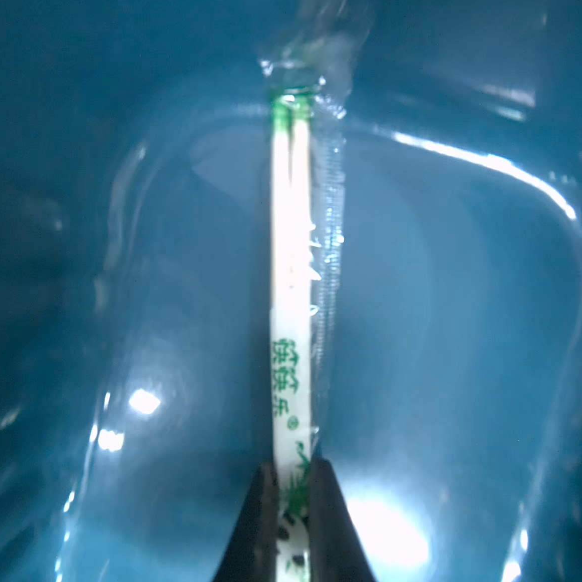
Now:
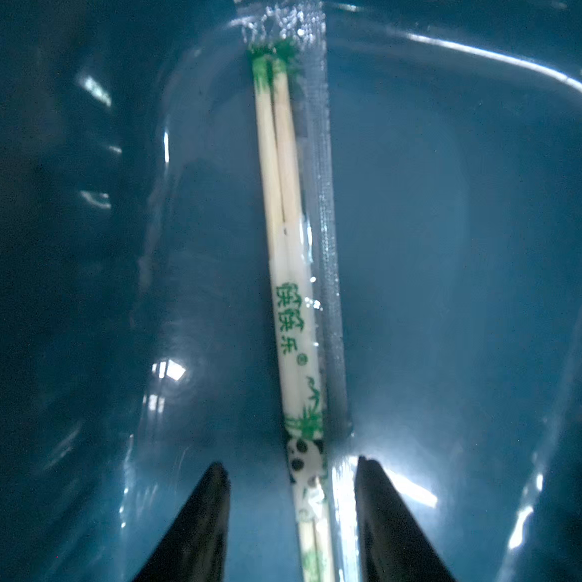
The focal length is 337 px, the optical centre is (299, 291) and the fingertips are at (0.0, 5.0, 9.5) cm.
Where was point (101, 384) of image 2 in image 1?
[43, 418]
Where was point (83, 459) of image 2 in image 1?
[13, 505]
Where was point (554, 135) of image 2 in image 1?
[524, 230]
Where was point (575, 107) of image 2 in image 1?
[542, 206]
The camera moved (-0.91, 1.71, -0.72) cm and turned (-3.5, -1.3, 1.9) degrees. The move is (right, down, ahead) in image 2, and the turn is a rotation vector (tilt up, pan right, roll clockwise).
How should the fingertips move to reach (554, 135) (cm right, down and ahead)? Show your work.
Same point in image 1: (524, 230)
Lens distortion: small, but non-square pixels can throw off triangulation
Depth by eye ≈ 9.2 cm
Right of the camera ≈ 7.0 cm
Down from the camera ≈ -4.0 cm
Offset = (right, down, depth) - fingertips = (7.0, -4.0, 9.2) - (0.0, 5.0, 9.5) = (7.0, -9.0, -0.3) cm
Between the fingers? no
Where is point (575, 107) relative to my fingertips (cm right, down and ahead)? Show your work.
Same point in image 1: (542, 206)
Lens distortion: small, but non-square pixels can throw off triangulation
Depth by eye ≈ 9.0 cm
Right of the camera ≈ 7.4 cm
Down from the camera ≈ -4.6 cm
Offset = (right, down, depth) - fingertips = (7.4, -4.6, 9.0) - (0.0, 5.0, 9.5) = (7.4, -9.6, -0.5) cm
Between the fingers? no
